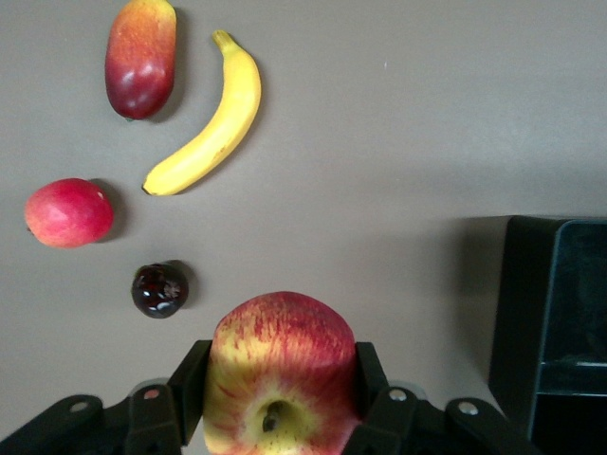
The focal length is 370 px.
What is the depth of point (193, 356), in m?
0.142
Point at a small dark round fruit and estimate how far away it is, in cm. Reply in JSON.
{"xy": [159, 289], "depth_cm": 39.6}
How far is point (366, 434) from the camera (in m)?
0.088
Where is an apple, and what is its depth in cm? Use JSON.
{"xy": [280, 351], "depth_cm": 13.2}
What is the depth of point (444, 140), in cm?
40.4
